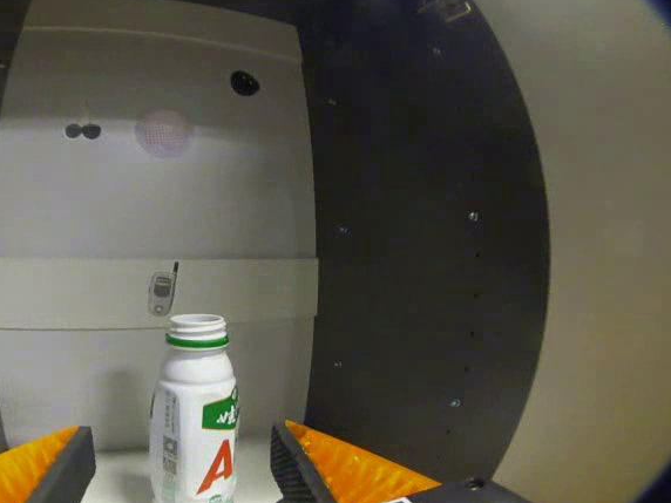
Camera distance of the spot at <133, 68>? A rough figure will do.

Estimated at 13 in.

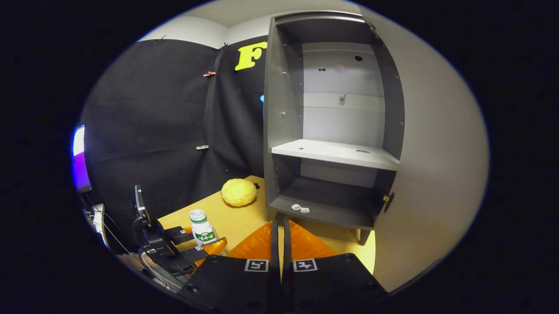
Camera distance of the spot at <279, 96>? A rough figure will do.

Estimated at 15 in.

